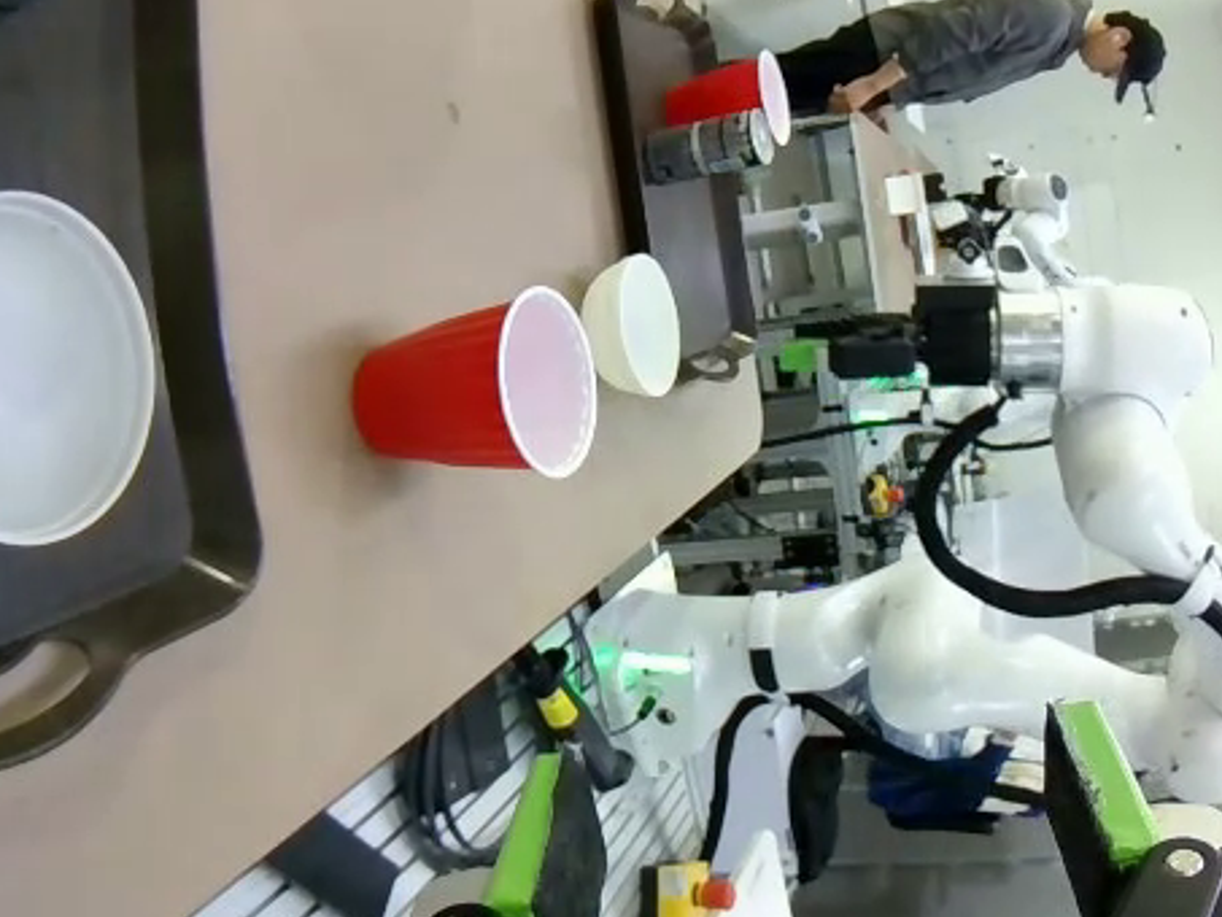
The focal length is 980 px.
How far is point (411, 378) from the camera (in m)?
0.475
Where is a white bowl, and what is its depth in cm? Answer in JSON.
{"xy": [33, 357], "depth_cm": 29.5}
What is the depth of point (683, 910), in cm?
100.6
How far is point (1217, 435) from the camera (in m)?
4.930
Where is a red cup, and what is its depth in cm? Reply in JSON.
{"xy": [489, 387], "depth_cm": 44.9}
